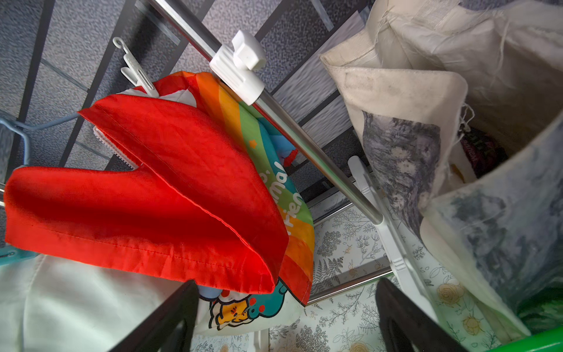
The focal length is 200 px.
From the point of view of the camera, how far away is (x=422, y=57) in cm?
24.7

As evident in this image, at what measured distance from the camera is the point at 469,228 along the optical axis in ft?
0.368

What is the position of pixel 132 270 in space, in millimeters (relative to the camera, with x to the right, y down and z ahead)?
(-149, 85, 194)

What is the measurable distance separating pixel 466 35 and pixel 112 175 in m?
0.404

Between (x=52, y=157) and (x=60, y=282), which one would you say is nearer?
(x=60, y=282)

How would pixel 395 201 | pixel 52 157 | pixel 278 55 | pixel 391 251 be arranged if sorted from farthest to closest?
1. pixel 52 157
2. pixel 278 55
3. pixel 391 251
4. pixel 395 201

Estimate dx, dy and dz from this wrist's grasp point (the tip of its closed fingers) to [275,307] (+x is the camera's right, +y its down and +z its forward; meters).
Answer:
(-0.013, 0.128, 0.194)

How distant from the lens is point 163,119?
25.0cm

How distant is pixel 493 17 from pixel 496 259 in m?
0.189

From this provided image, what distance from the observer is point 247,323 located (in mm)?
274

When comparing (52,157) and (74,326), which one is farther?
(52,157)

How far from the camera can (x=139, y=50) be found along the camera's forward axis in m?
0.360

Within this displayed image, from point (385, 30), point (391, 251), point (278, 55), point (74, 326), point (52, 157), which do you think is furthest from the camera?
point (52, 157)

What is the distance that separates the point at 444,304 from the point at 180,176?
1.372 ft

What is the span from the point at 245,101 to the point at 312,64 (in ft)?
0.789

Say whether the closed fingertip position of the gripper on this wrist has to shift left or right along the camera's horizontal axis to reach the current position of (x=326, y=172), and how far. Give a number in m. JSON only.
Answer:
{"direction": "right", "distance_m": 0.060}

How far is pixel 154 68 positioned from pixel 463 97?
1.556 ft

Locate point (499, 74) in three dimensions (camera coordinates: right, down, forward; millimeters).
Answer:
(193, -86, 177)

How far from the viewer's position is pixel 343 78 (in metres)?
0.275

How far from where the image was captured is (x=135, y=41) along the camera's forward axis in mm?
352

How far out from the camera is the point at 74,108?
0.420m

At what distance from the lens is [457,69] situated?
0.686 feet

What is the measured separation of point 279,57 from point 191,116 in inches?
8.47

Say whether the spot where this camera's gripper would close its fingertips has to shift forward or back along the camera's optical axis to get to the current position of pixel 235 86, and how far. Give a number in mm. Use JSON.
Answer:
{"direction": "forward", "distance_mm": 103}

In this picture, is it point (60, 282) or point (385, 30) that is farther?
point (385, 30)

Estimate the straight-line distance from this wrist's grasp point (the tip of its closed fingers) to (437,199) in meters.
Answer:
0.091

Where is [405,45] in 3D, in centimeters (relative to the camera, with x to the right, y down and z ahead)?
(16.5, -16.8, 26.9)
